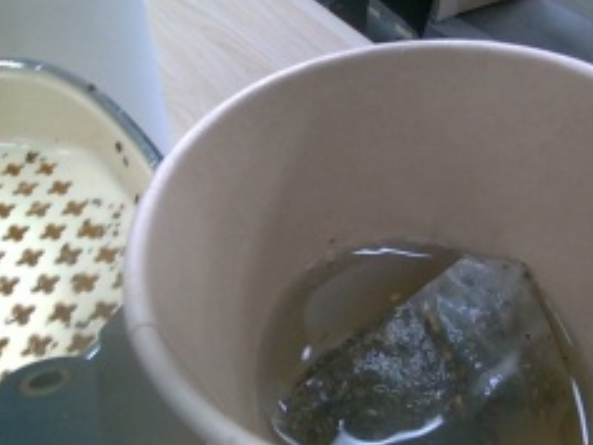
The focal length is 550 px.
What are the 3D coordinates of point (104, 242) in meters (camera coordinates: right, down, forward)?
(-0.060, 0.007, 0.182)

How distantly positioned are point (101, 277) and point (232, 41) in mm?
353

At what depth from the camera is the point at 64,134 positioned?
0.207m

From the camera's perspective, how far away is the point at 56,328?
160mm

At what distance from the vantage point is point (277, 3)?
1.735ft

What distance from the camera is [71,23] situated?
0.234m

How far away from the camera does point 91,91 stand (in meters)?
0.193

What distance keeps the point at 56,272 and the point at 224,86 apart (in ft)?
0.938

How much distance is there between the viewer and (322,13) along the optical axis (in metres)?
0.516

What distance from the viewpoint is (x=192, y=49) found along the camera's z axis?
47.2 centimetres

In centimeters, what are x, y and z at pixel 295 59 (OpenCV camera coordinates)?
(0.0, -13.6, 46.0)

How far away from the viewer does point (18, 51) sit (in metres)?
0.226

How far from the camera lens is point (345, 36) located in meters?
0.487

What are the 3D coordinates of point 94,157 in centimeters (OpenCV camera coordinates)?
(-7.0, -2.3, 20.2)
